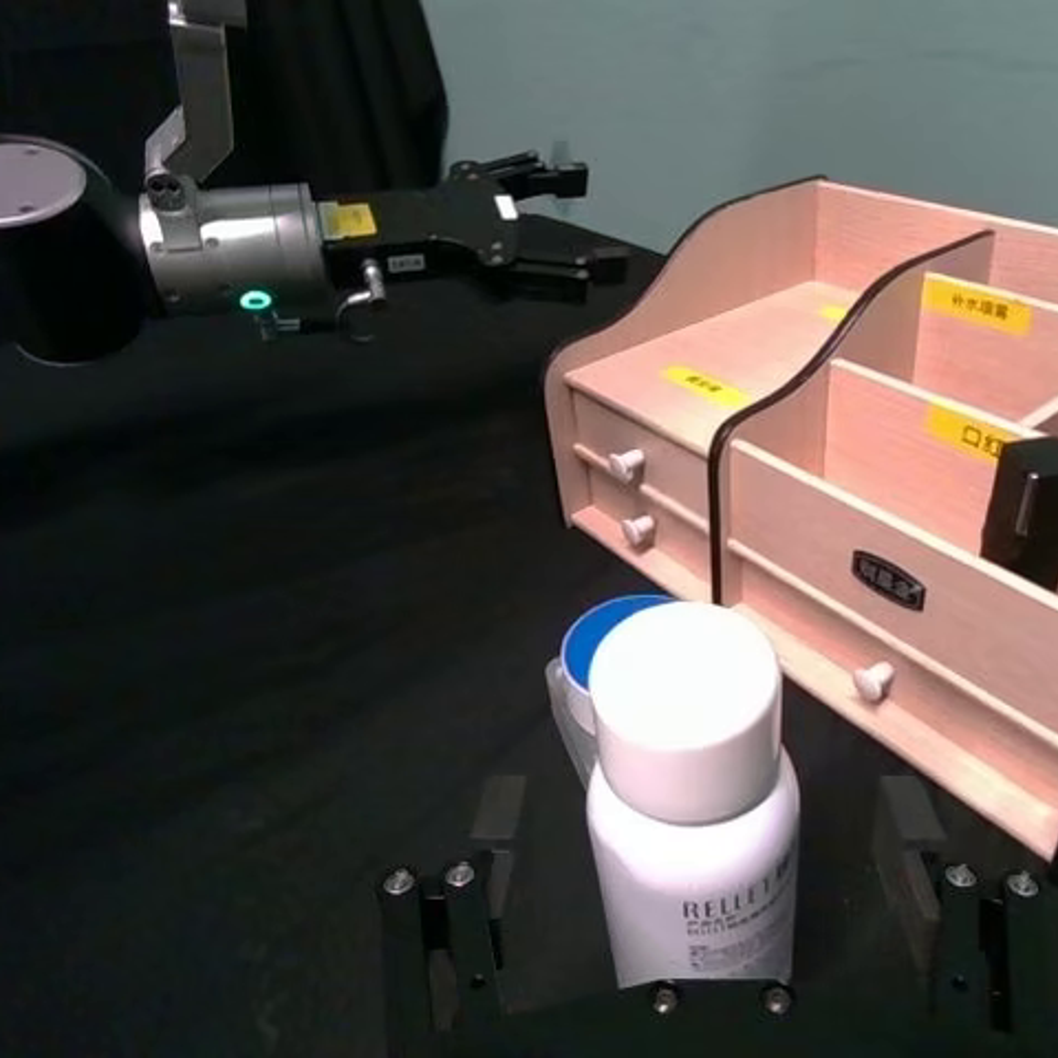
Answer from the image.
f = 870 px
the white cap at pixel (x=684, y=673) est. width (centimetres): 3.2
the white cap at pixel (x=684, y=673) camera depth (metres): 0.155
